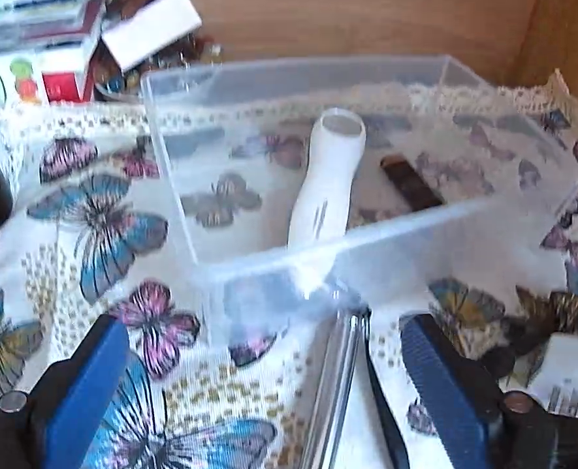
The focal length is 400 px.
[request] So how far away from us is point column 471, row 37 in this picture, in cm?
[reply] approximately 41.4 cm
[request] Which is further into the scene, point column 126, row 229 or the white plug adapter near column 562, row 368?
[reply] point column 126, row 229
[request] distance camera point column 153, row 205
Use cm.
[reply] approximately 24.6 cm
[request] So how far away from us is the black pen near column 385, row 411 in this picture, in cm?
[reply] approximately 17.6 cm
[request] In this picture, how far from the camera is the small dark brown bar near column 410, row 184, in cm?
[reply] approximately 27.7 cm
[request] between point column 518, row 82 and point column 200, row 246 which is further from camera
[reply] point column 518, row 82
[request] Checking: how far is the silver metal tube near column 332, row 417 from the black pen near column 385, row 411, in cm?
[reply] approximately 2.6 cm
